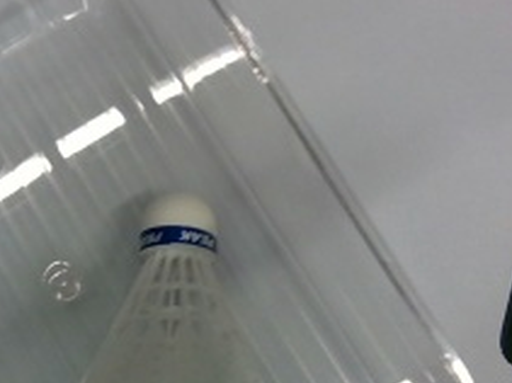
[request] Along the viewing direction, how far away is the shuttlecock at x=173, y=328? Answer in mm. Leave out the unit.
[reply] 181
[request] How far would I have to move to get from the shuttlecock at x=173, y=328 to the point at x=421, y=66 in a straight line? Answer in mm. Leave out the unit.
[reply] 138
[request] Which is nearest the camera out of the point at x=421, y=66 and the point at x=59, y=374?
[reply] point at x=59, y=374
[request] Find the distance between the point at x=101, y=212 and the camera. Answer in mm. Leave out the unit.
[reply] 189
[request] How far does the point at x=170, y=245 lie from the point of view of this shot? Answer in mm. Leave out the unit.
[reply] 174
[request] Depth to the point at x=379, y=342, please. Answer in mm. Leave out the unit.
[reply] 195
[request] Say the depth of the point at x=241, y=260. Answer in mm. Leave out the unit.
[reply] 193
